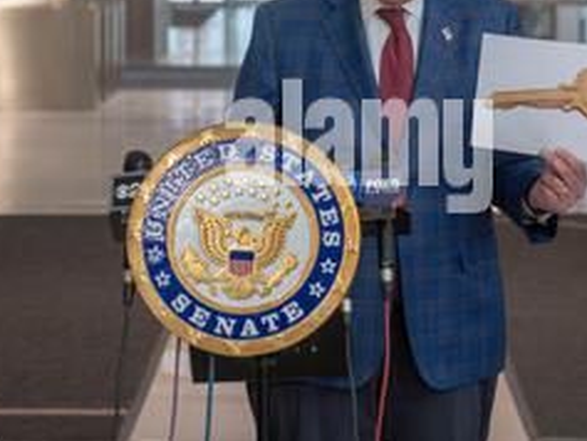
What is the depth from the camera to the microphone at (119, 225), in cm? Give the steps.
Edges: (144, 150), (122, 303)
Real span across the line of sight ~ 18.3 cm
Apparent span = sqrt((144 - 122)**2 + (303 - 150)**2) = 155 px
Focal length ~ 2480 px
Depth = focal length * real span / apparent span = 2480 * 18.3 / 155 = 292.8 cm
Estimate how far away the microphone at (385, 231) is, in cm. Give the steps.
Edges: (372, 178), (391, 294)
Real span across the line of sight ~ 14.4 cm
Apparent span = sqrt((391 - 372)**2 + (294 - 178)**2) = 118 px
Depth = focal length * real span / apparent span = 2480 * 14.4 / 118 = 302.6 cm
